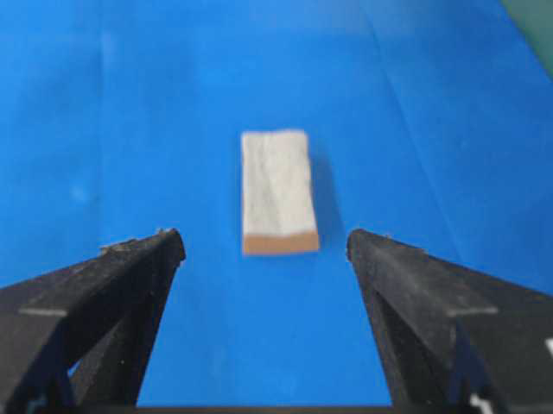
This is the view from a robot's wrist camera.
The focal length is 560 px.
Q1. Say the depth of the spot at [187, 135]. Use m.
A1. 0.504 m

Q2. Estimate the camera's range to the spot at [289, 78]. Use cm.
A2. 54.7 cm

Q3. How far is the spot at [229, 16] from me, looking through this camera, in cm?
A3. 60.7 cm

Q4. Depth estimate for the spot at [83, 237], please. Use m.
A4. 0.440 m

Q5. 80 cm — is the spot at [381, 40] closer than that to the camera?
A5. yes

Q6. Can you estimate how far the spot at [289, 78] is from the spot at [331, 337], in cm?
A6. 27.0 cm

